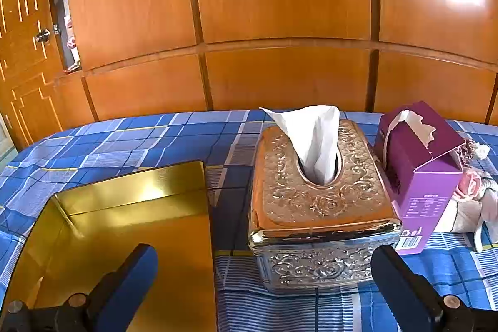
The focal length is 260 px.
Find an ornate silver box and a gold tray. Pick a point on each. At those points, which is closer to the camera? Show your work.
Ornate silver box: pixel (313, 235), depth ≈ 17.2 cm
Gold tray: pixel (86, 229), depth ≈ 31.6 cm
Compare the depths: 17.2 < 31.6
Closer: ornate silver box
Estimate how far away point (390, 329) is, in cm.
17.9
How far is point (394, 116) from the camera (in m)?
0.24
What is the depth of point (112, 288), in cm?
7.2
